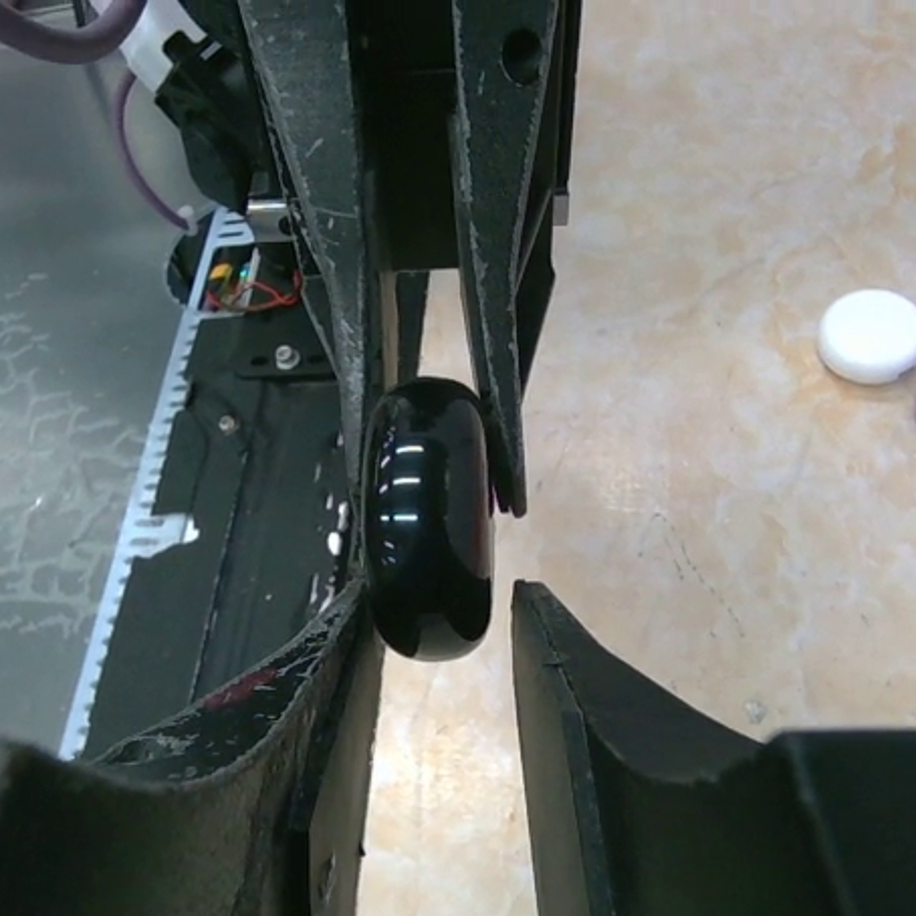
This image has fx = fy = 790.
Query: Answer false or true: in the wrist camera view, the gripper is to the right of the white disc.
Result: False.
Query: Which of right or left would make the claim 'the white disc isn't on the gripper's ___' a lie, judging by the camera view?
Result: Right.
